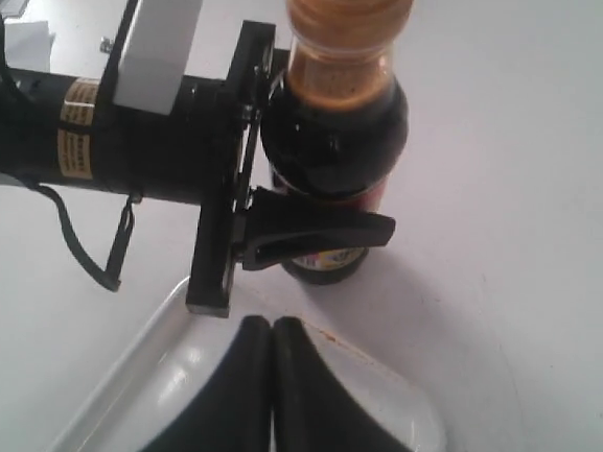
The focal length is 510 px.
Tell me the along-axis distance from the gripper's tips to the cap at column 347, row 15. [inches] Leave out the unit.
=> 2.5
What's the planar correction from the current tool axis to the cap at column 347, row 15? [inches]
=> 1.0 to the right / 3.0 up
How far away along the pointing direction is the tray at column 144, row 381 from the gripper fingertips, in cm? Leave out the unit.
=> 17.6
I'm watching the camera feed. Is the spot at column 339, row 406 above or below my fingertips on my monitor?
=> below
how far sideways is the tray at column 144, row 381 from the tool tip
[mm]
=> 76 to the left
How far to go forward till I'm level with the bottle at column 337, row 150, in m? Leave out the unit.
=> 0.104
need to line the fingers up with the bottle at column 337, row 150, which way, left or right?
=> right
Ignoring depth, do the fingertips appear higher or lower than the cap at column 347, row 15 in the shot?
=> lower
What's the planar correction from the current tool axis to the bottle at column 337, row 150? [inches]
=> 1.2 to the right / 1.0 up
